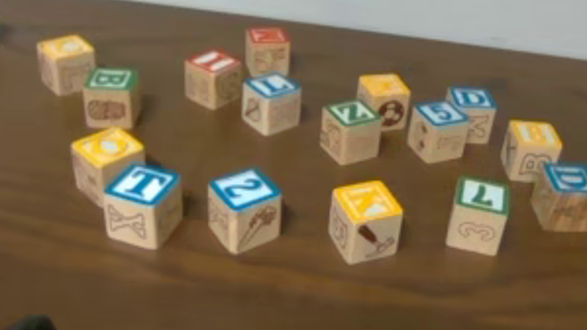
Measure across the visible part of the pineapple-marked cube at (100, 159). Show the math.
Physical size ≈ 3.9 cm
Edges: (77, 182), (128, 133)
Apparent size = √((128 − 77)² + (182 − 133)²) = 71 px
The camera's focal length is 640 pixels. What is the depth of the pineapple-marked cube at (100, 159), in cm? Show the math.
Distance from the camera = focal length × physical size ÷ apparent size = 640 × 3.9 ÷ 71 = 35.2 cm
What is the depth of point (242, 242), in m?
0.337
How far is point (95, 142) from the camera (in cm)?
35.8
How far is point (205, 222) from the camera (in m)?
0.357
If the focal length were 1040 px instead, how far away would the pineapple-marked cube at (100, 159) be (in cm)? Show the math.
Distance from the camera = focal length × physical size ÷ apparent size = 1040 × 3.9 ÷ 71 = 57.1 cm
